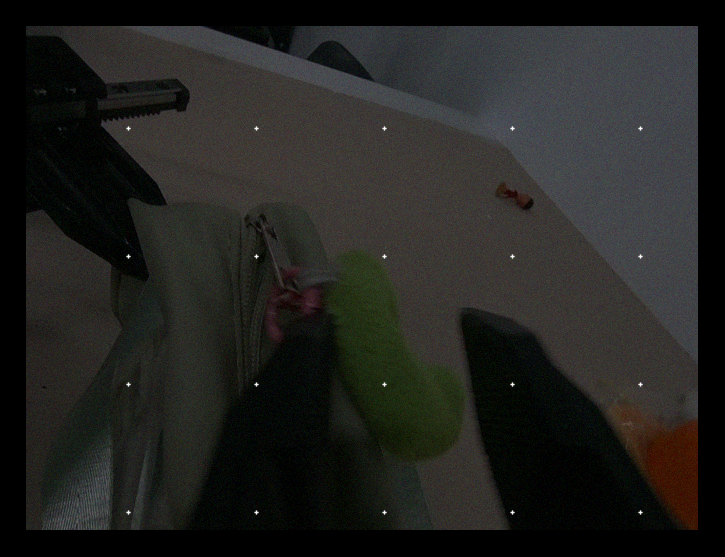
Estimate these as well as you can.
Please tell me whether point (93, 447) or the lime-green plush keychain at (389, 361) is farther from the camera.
point (93, 447)
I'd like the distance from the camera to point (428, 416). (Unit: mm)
89
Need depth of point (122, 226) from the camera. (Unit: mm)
148
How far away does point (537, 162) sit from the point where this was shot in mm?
777
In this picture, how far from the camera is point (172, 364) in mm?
92
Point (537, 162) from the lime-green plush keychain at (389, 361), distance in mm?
792
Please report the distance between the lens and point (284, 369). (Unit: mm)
75
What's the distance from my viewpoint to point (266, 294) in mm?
109
